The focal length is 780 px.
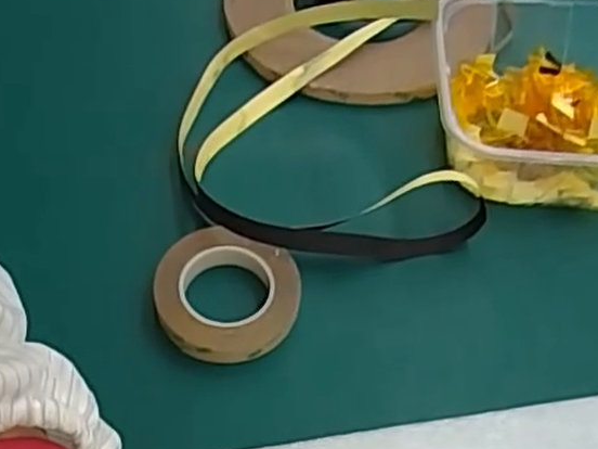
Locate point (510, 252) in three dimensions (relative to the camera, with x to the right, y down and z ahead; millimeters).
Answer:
(97, 14, 369)

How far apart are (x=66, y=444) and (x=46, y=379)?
0.023 meters

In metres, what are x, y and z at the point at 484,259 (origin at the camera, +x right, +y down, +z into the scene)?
(0.084, 0.017, 0.365)

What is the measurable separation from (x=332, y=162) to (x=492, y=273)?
0.328 ft

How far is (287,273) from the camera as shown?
33.8cm

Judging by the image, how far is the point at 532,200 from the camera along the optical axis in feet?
1.269

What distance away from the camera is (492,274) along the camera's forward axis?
0.361m

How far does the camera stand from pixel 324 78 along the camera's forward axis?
420 millimetres

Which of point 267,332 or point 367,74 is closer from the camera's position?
point 267,332

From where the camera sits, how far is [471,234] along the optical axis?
0.368 m

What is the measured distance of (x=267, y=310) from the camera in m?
0.327

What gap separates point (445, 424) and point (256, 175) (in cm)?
15.4

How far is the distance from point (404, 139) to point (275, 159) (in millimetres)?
69

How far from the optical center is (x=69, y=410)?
0.241 meters

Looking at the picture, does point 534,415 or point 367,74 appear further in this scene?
point 367,74

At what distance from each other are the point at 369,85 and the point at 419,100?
0.028 meters

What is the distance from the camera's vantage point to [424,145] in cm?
41.3

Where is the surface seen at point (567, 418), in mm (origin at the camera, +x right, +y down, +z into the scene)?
(105, 77, 310)

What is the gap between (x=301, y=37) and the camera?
1.417ft

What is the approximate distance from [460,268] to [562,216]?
61 millimetres
